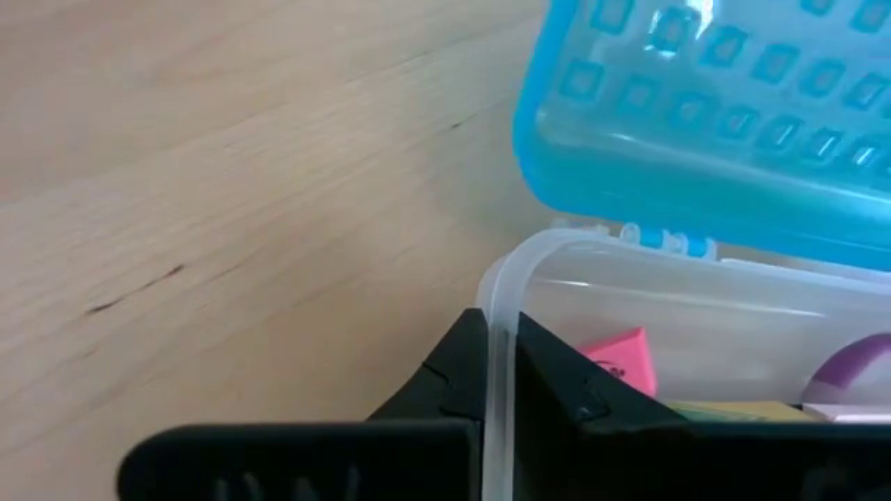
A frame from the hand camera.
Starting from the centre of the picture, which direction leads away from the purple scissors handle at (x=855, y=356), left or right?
Left.

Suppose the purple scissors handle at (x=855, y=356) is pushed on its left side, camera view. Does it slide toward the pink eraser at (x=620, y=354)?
No.

